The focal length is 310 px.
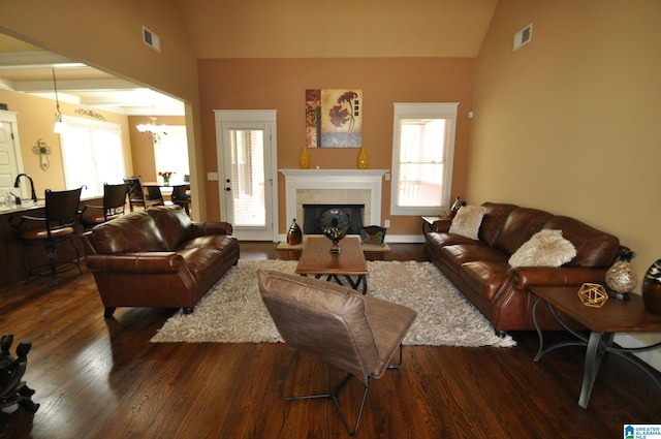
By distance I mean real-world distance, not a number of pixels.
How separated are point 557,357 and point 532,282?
1.91 feet

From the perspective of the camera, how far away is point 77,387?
2004 millimetres

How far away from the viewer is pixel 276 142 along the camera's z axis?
210 inches

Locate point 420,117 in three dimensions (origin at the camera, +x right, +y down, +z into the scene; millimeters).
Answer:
(1533, -1734, 5234)

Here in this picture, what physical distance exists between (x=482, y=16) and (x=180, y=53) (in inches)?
177

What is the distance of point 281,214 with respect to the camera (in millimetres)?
5562

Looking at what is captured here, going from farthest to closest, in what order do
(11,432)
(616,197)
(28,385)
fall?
(616,197), (28,385), (11,432)

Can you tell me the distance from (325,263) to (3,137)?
7.03 metres

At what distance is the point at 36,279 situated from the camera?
3.78 m

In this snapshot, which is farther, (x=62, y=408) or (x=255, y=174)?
(x=255, y=174)

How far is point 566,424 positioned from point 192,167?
17.4ft

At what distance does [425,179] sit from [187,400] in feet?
15.6

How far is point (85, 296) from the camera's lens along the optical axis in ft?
11.0

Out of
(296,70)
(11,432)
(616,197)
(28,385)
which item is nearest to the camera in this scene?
(11,432)

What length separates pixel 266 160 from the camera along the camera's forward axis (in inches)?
213

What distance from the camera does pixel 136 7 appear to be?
3514 millimetres

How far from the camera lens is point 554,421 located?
5.71 feet

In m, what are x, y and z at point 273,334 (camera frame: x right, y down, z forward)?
(-0.48, 0.97, 2.60)

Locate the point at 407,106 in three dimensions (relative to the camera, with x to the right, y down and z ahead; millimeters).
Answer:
(1293, -1892, 5188)

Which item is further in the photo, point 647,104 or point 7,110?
point 7,110

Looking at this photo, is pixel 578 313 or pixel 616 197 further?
pixel 616 197

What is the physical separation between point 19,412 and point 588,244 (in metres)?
4.13

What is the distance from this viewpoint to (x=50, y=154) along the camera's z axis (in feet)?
22.1
